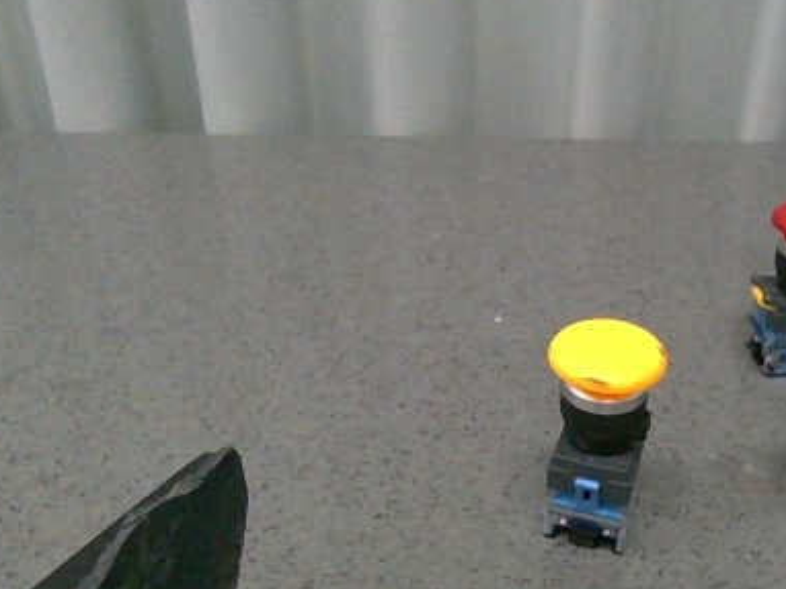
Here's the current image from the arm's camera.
What is the current distance between the fingertips and the yellow button located at <602, 429>?

164 mm

